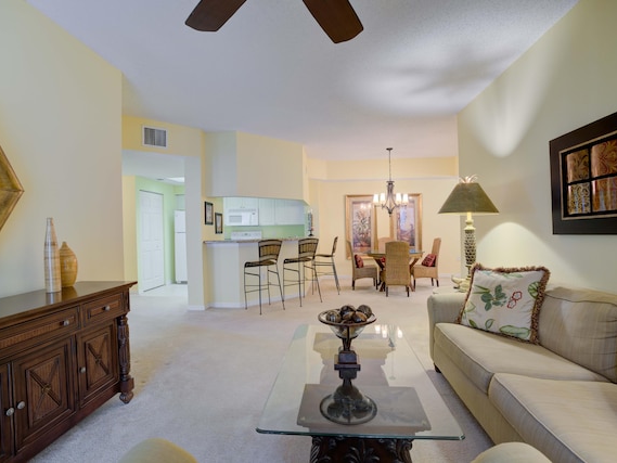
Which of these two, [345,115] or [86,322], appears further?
[345,115]

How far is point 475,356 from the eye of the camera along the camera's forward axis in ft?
5.97

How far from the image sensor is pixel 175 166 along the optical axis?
5.37 m

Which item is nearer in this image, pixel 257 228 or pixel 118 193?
pixel 118 193

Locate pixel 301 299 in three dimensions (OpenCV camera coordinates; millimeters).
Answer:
(-104, 1121, 5458)

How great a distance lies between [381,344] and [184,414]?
1337mm

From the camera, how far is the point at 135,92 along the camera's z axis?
11.3 feet

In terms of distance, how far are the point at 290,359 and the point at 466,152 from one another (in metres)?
3.30

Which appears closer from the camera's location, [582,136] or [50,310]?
[50,310]

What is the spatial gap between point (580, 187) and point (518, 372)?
4.36 feet

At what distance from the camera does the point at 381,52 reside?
2.75 metres

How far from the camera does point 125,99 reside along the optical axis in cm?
360

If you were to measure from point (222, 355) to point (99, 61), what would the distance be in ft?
8.96

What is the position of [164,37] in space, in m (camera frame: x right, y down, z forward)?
(-1.07, -1.44, 2.48)

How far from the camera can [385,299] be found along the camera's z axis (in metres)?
5.30

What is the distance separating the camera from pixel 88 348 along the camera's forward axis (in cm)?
203

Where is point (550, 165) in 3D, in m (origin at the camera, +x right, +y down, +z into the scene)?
(1.79, -0.49, 2.45)

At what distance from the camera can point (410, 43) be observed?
2616mm

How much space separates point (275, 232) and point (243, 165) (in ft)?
6.30

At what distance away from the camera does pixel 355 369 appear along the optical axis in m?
1.62

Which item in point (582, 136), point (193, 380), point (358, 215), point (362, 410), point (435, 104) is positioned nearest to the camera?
point (362, 410)

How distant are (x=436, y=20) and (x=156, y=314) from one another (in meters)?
4.65

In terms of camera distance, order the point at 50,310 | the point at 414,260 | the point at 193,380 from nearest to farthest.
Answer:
the point at 50,310
the point at 193,380
the point at 414,260
